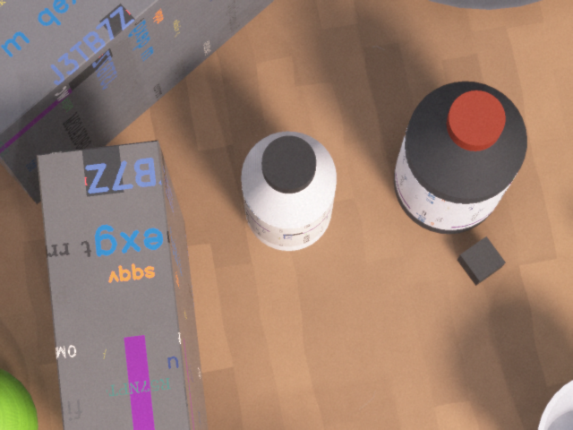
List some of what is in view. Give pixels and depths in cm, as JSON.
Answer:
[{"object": "cube", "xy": [481, 261], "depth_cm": 98.7}]

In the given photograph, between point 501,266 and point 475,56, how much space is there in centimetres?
13.7

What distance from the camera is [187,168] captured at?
3.341 ft

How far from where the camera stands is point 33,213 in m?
1.013

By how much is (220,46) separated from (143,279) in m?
0.283

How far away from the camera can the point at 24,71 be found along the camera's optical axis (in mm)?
859

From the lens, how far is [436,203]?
3.064 ft

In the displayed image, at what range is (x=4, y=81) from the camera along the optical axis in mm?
858

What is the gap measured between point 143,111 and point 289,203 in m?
0.158

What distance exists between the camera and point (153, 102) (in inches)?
40.24

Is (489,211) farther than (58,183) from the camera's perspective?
Yes

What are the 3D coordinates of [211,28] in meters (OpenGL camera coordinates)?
(-0.045, 0.113, -0.985)

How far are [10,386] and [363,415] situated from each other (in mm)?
214

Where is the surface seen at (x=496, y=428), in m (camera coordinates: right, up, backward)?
(0.127, -0.130, -0.988)

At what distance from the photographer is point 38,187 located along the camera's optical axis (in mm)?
985

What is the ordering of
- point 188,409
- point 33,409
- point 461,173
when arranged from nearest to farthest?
point 188,409 → point 461,173 → point 33,409

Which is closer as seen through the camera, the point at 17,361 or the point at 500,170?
the point at 500,170

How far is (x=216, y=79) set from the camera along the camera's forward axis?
1.030 meters
